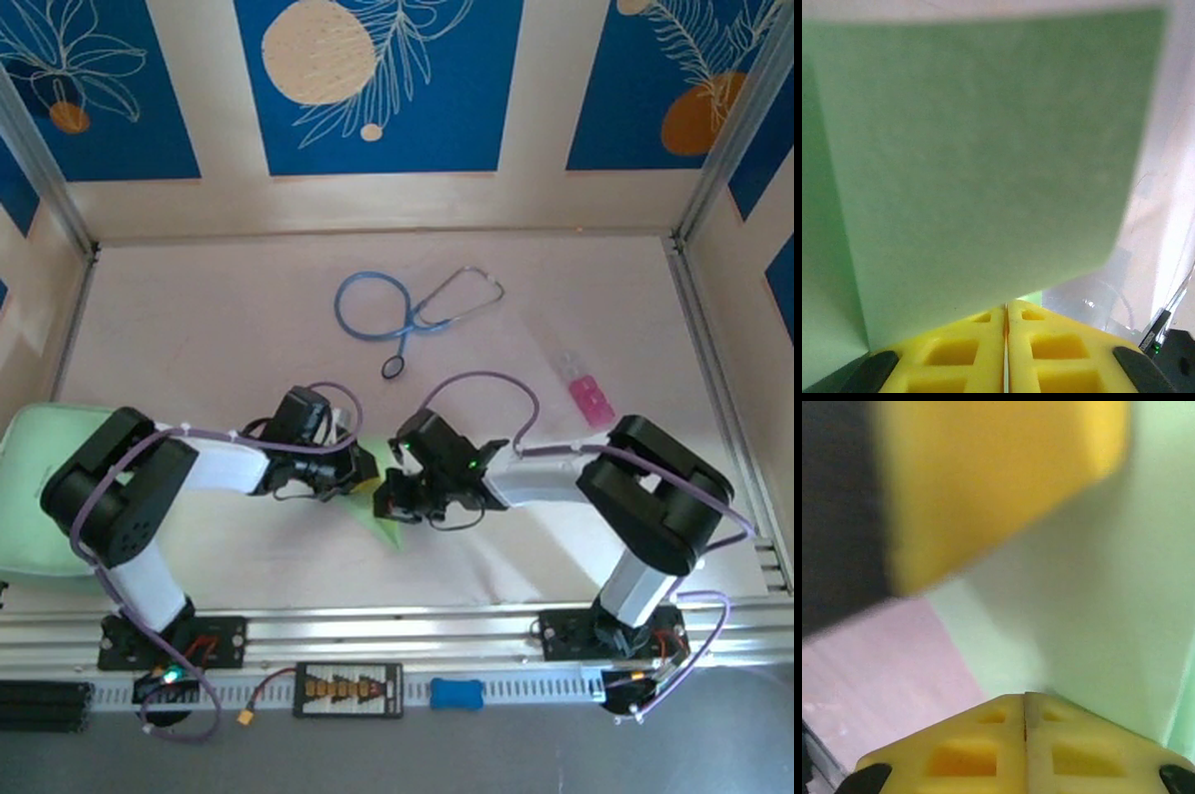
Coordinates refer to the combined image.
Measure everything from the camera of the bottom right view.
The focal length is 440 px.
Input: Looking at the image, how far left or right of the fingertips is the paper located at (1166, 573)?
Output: 23 mm right
